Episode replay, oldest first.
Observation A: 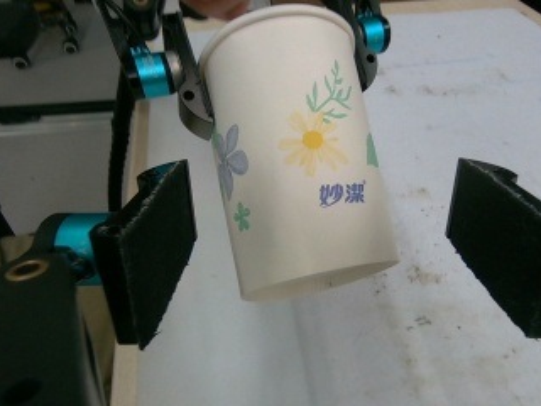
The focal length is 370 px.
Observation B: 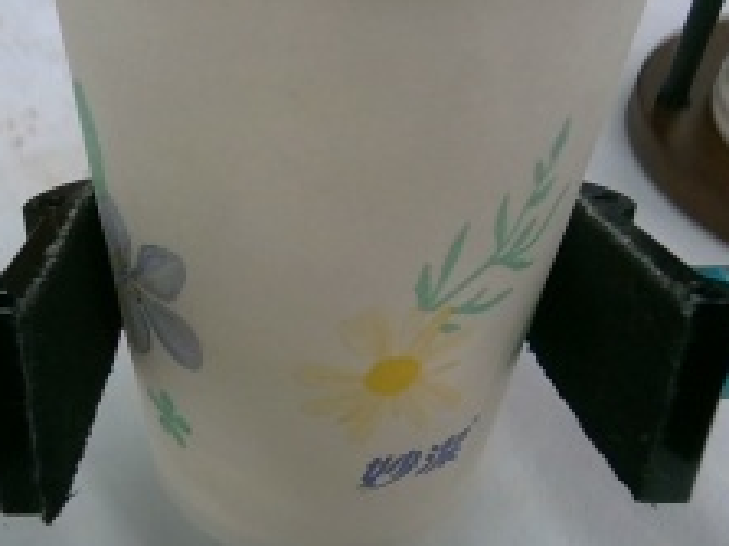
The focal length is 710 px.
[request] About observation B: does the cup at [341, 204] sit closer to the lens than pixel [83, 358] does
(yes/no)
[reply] Yes
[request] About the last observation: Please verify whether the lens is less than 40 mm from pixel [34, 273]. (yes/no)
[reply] No
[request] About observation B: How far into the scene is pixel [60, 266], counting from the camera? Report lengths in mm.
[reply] Close to 76 mm.
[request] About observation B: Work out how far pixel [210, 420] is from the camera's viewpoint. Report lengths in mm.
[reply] Close to 81 mm.
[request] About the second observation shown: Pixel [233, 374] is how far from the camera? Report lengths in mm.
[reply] It's roughly 75 mm from the lens.
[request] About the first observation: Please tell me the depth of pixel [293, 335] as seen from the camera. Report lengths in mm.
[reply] About 209 mm.
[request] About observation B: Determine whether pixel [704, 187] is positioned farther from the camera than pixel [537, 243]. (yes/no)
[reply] Yes
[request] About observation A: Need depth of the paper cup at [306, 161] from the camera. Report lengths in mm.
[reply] Depth: 105 mm.
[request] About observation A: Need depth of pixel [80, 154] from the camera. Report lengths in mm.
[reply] Around 1278 mm.
